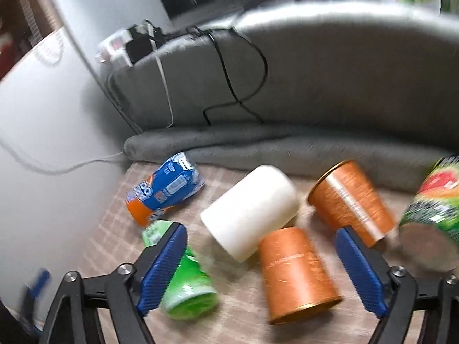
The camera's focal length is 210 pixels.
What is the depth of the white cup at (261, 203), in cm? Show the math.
Physical size ≈ 9.4 cm
Endpoints: (217, 241), (289, 180)
Size in pixels = sqrt((289 - 217)^2 + (241 - 180)^2) = 94 px
Depth = focal length * physical size / size in pixels = 210 * 9.4 / 94 = 21.0 cm
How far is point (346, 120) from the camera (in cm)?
23.8
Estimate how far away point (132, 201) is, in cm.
26.5
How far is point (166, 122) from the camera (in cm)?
38.3
